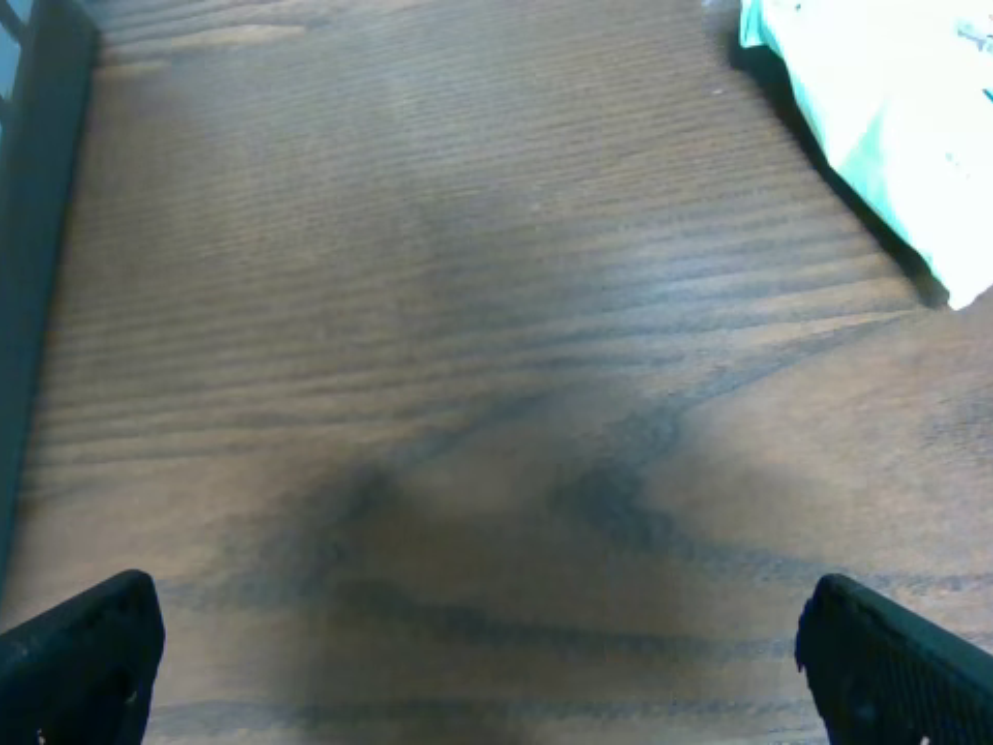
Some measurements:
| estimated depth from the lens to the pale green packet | 0.183 m. |
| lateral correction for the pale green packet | Right. |
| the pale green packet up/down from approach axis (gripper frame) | Up 0.051 m. |
